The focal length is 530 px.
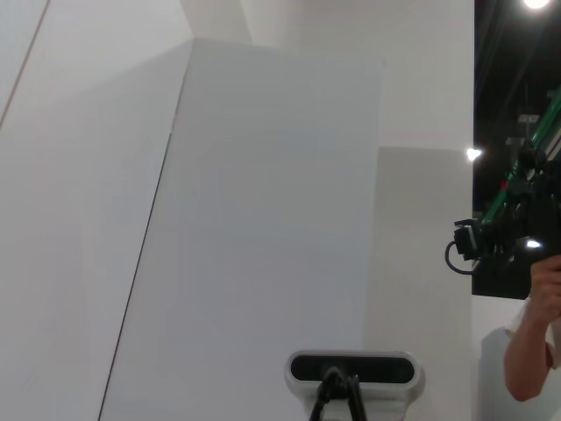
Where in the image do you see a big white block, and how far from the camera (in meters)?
(272, 219), 0.911 meters

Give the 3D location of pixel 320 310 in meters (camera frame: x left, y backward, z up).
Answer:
(-0.073, -0.849, -0.155)

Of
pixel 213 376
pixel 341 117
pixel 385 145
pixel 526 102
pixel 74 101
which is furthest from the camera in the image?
pixel 526 102

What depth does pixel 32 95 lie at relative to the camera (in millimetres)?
601

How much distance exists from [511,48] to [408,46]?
2.087 m

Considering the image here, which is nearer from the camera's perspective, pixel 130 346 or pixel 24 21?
pixel 24 21

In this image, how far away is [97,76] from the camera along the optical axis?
728 millimetres

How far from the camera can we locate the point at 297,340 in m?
0.833

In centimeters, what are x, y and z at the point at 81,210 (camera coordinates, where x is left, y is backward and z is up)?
(25.6, -71.3, 0.4)

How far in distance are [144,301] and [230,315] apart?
0.144 metres

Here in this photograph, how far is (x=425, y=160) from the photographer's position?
1946 mm

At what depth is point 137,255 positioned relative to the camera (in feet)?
2.911

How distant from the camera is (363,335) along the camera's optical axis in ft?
2.724

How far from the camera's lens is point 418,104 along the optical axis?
2.056 meters

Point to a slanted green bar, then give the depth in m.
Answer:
[545,122], 3.860 m

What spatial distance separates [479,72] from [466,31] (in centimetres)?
216.2

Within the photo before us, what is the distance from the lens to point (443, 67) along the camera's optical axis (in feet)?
6.961

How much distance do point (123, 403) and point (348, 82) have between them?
686mm

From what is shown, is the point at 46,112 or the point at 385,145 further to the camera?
the point at 385,145
